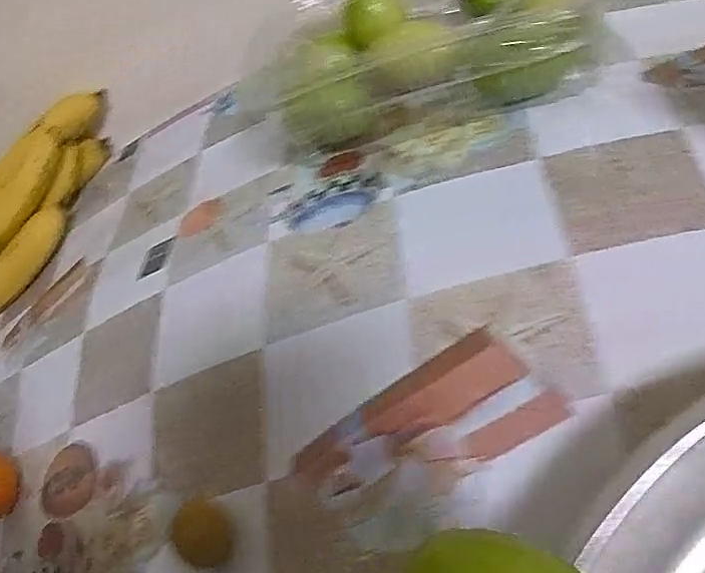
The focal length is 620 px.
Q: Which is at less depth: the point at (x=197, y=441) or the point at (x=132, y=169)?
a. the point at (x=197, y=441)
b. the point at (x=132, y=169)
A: a.
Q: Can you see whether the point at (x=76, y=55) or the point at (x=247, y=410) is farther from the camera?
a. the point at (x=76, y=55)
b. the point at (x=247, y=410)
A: a.
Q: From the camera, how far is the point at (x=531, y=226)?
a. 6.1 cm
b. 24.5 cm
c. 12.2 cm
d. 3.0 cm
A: b.
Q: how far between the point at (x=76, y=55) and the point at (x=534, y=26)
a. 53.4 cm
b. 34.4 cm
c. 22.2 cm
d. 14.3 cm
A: b.
